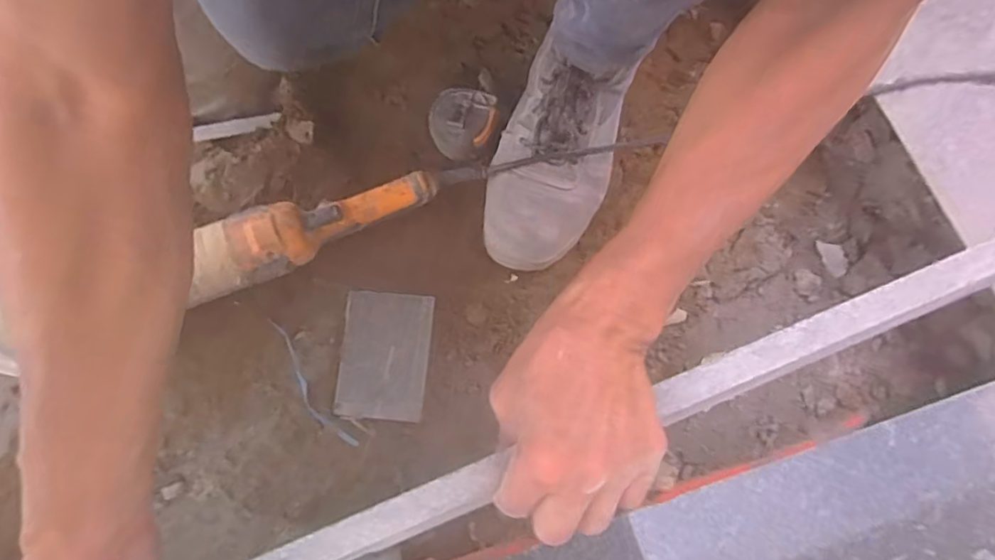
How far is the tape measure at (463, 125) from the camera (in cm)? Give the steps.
Endpoints: (463, 87), (463, 162)
True size ≈ 7.9 cm
Apparent size = 162 - 87 = 75 px
Focal length ≈ 560 px
Distance = focal length · true size / apparent size = 560 · 7.9 / 75 = 59.0 cm
